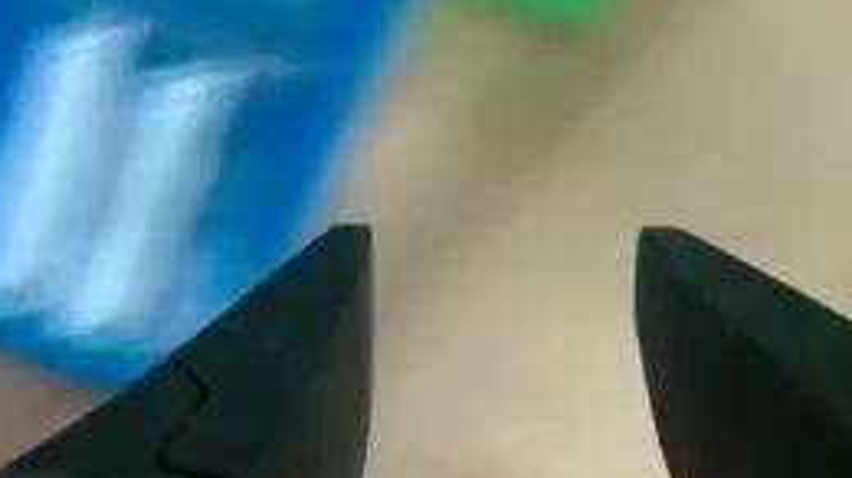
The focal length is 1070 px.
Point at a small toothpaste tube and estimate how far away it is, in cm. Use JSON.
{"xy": [191, 93], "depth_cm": 27.6}
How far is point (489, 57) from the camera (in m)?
0.312
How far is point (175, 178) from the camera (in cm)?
26.4
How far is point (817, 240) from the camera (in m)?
0.298
